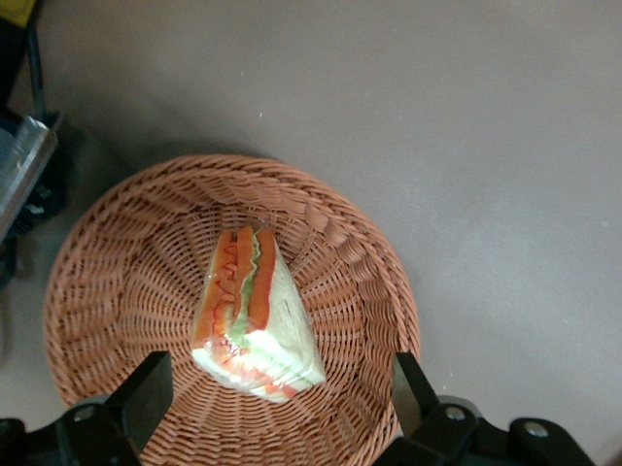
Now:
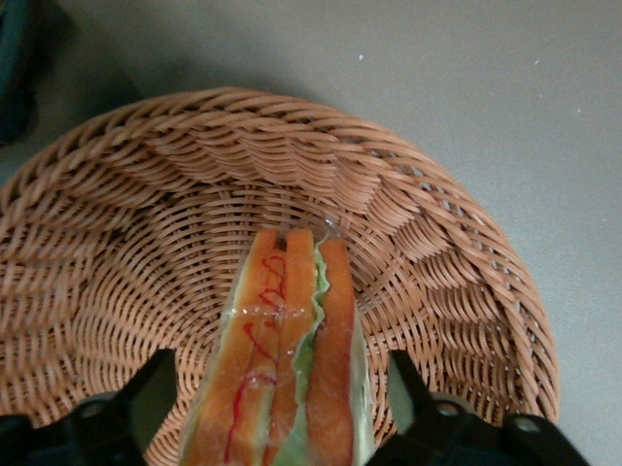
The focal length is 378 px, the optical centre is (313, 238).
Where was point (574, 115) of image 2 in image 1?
[399, 121]
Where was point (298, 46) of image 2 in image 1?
[222, 116]
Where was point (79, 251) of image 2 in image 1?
[113, 273]
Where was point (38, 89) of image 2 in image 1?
[67, 178]
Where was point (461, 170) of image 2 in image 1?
[340, 169]
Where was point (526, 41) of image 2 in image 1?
[357, 84]
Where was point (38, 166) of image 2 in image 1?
[83, 224]
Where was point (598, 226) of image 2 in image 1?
[434, 185]
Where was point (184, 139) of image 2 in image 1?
[163, 190]
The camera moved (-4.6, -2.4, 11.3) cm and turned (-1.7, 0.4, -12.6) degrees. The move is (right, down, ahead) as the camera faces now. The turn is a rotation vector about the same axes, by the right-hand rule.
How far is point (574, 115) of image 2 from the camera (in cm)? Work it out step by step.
Match in image 1: (399, 121)
Lens distortion: small
Corrected for the turn = (399, 121) rotated by (1.7, -0.4, 12.6) degrees = (422, 130)
Disparity in x = 422 - 574 = -152 px
Pixels from centre = 422 - 313 = 109 px
Depth = (focal length · move right - pixels from centre · move ahead) / disparity = (378 · (-4.6) - 109 · 11.3) / (-152) = (-1738.8 - 1231.7) / (-152) = -2970.5 / (-152) = 19.5 cm
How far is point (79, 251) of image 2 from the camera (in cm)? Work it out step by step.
Match in image 1: (113, 273)
Lens distortion: small
Corrected for the turn = (113, 273) rotated by (1.7, -0.4, 12.6) degrees = (108, 217)
Disparity in y = 217 - 251 = -34 px
Pixels from centre = 217 - 238 = -21 px
Depth = (focal length · move down - pixels from centre · move ahead) / disparity = (378 · (-2.4) - (-21) · 11.3) / (-34) = (-907.2 - (-237.3)) / (-34) = -669.9 / (-34) = 19.7 cm
